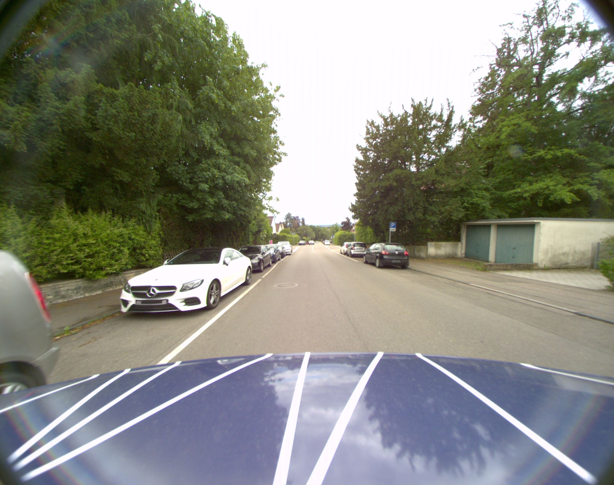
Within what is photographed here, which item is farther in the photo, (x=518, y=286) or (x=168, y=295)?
(x=518, y=286)

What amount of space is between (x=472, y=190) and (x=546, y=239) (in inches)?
199

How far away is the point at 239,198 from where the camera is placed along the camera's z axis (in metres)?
11.7

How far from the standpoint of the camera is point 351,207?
23.0m

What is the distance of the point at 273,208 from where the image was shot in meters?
15.4

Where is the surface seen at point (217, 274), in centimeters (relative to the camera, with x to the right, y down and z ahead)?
(-233, 76, 553)

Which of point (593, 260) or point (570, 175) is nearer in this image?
point (593, 260)

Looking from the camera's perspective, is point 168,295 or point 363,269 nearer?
point 168,295

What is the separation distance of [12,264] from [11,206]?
3.83 ft

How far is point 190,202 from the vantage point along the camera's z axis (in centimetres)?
973

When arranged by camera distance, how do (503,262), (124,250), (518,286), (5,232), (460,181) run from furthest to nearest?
(460,181)
(503,262)
(518,286)
(124,250)
(5,232)

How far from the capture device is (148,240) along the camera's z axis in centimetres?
778

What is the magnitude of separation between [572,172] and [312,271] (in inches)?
810

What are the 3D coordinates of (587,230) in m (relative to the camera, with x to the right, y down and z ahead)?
(13.37, -0.68, 10.34)

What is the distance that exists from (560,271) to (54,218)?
19179 millimetres

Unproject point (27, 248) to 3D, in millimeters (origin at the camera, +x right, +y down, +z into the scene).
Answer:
(-5920, 68, 4548)

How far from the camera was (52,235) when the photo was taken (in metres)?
4.94

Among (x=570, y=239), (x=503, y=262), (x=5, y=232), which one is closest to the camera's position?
(x=5, y=232)

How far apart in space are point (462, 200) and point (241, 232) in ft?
55.0

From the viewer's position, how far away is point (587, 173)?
14145 millimetres

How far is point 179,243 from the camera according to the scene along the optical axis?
10.3 meters

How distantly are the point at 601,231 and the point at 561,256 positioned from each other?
217cm

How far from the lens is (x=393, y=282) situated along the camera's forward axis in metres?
8.51
